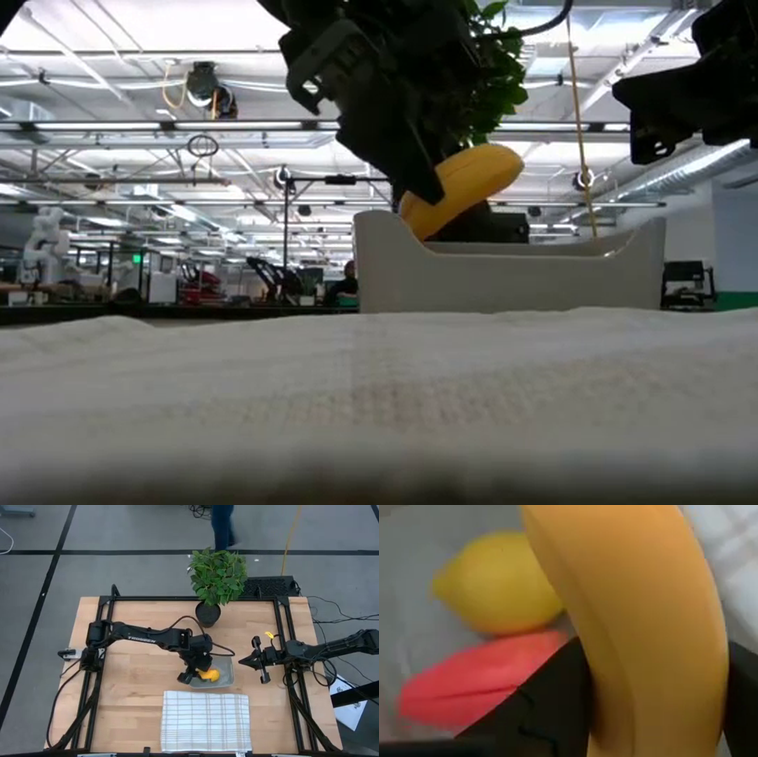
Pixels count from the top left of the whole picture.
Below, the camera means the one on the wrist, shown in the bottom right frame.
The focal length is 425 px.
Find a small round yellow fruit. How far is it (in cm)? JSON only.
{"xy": [497, 585], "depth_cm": 16.1}
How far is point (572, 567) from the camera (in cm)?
8.1
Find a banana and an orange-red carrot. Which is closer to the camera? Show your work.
Banana: pixel (627, 585), depth ~ 8.2 cm
Orange-red carrot: pixel (474, 692), depth ~ 15.5 cm
Depths: 8.2 < 15.5
Closer: banana
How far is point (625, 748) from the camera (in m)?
0.094
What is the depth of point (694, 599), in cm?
8.5
